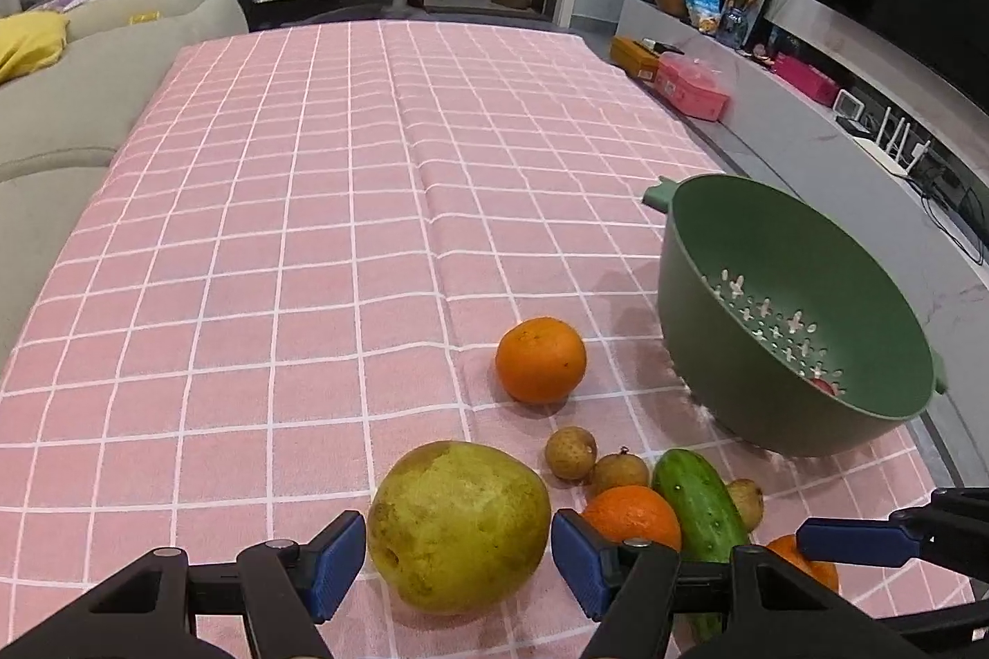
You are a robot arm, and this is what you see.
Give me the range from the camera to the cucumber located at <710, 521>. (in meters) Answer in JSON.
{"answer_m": 0.194}

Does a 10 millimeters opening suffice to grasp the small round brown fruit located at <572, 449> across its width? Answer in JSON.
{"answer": false}

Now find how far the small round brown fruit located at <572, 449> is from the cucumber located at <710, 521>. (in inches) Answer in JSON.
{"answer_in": 2.7}

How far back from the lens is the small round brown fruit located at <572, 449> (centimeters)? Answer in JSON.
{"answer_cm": 22.4}

